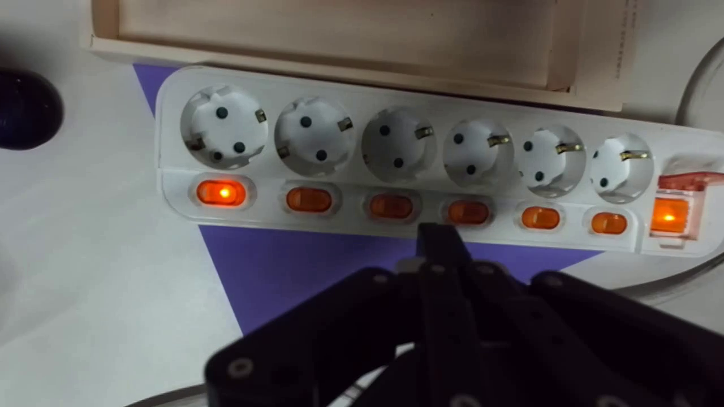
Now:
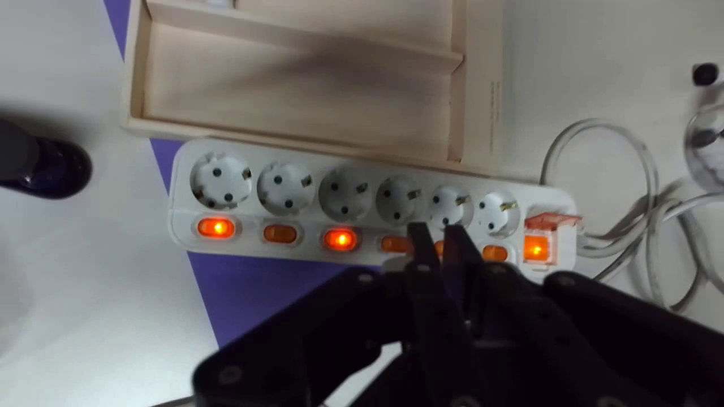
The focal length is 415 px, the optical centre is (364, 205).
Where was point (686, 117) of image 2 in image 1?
out of view
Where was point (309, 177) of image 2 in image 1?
[348, 119]
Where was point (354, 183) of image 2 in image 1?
[413, 126]
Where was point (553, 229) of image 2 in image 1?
[698, 189]
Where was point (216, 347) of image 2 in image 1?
[238, 330]
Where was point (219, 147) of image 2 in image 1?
[219, 79]
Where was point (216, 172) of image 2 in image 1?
[220, 112]
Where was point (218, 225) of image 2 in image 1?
[224, 189]
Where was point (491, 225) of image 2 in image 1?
[604, 181]
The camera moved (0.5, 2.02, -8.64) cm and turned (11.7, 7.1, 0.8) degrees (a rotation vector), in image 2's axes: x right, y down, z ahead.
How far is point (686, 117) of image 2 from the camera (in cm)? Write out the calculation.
In image 1: out of view, so can't triangulate
Depth ~ 45.8 cm
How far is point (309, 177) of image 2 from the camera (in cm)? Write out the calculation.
In image 1: (348, 119)
Lens distortion: small
Without the rotation = (348, 119) rotated by (-11.7, -7.1, -0.8) degrees = (296, 205)
Shift in y = 205 - 177 = 28 px
Pixels from centre = 205 - 205 = 0 px
Depth = (focal length * move down - pixels from centre * move ahead) / shift = (415 * 2.02 - 0 * (-8.64)) / 28 = (838.3 - 0) / 28 = 838.3 / 28 = 29.9 cm
